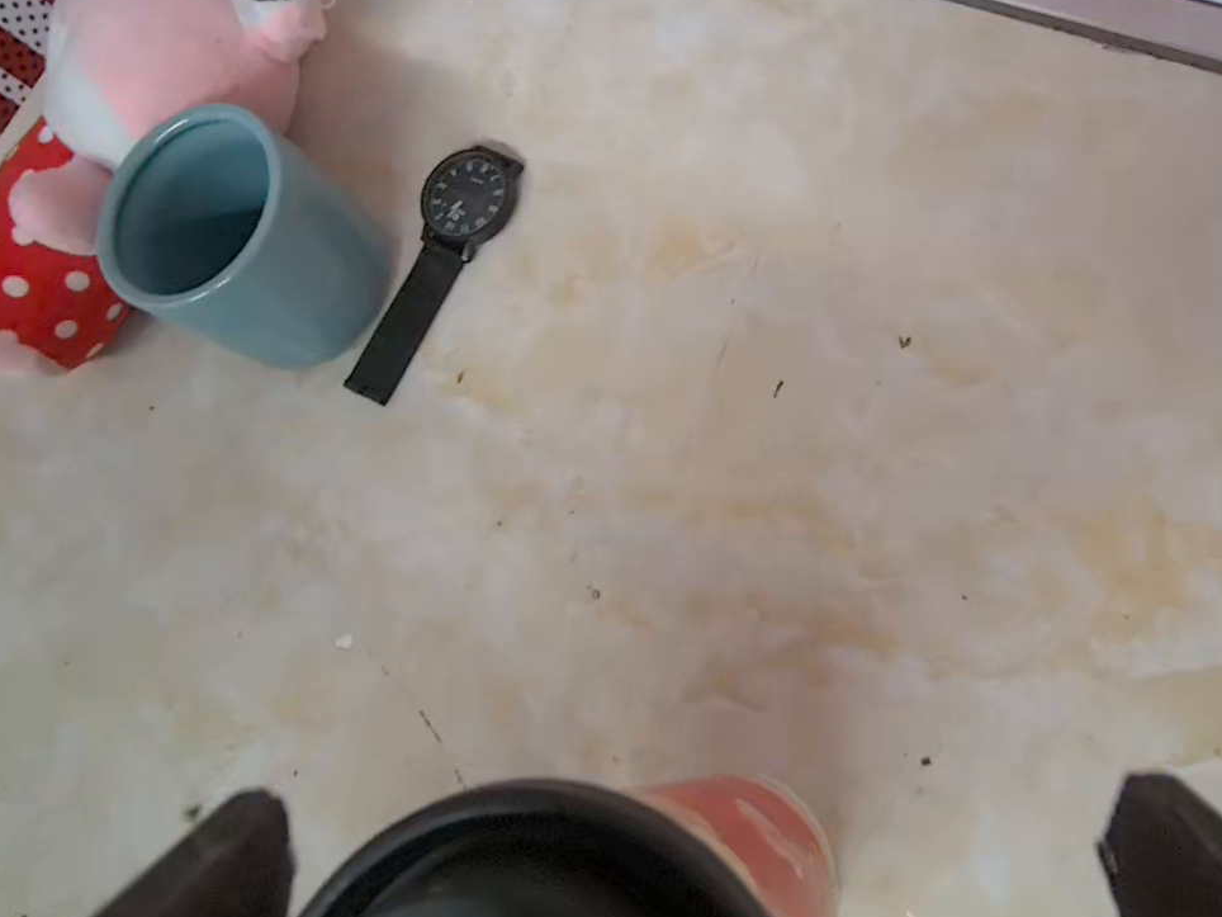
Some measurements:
Is the grey-blue mug too wide to fit between gripper fingers opened all the way to 4 cm? yes
To end up at the black watch, should the grey-blue mug be nudged left or right? right
